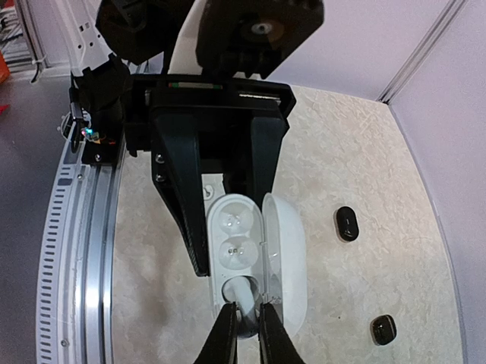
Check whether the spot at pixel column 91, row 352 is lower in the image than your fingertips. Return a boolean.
true

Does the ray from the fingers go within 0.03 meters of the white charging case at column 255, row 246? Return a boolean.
true

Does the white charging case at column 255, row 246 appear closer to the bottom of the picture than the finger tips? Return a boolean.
false

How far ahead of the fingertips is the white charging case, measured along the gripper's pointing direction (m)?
0.022

